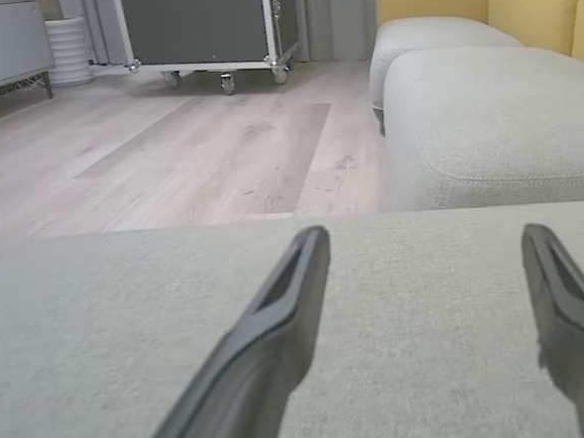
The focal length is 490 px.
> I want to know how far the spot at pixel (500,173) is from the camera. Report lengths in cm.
56.7 cm
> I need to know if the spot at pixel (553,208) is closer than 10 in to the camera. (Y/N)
N
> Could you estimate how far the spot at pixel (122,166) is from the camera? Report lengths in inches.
69.1 in
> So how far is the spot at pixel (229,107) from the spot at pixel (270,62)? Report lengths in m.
0.351 m
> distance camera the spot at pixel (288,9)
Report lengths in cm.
291.3 cm
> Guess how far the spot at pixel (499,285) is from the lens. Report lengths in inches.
11.2 in
